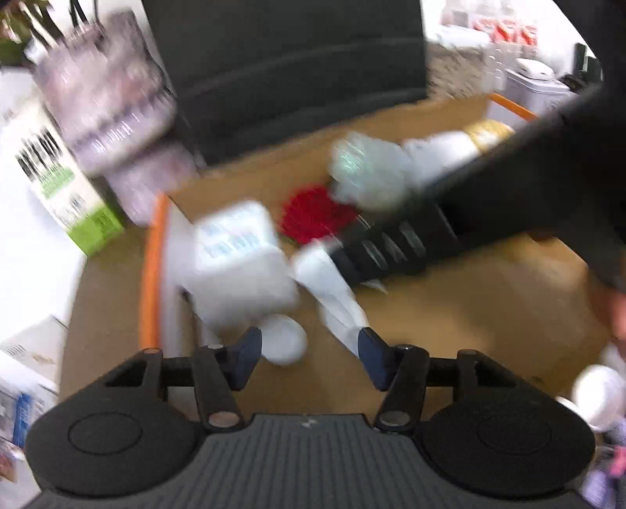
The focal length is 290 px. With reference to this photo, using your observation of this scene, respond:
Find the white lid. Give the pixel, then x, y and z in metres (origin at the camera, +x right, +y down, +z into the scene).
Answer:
[284, 339], at (-0.016, 0.047, 0.171)

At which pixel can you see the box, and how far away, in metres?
[151, 270], 0.151 metres

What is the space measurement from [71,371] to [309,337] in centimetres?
24.9

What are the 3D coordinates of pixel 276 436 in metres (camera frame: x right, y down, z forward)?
(-0.007, 0.037, 0.053)

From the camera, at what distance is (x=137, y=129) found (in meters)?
0.22

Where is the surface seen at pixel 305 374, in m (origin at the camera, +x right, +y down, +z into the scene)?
(-0.003, 0.067, 0.165)

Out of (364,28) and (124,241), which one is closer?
(364,28)

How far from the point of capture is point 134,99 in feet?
0.67

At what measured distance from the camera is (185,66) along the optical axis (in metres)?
0.20

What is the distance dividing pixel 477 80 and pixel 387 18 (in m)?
0.16

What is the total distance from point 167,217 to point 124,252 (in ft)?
0.51

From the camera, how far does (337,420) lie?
6.0cm

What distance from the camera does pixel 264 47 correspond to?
0.685 feet

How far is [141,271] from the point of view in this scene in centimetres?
26.5

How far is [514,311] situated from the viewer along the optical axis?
15.6 cm

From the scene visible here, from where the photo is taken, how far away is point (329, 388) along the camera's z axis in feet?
0.52

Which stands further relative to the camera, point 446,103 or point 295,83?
point 295,83

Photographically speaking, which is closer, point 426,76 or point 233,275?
point 233,275

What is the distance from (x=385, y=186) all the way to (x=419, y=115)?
8.5 centimetres
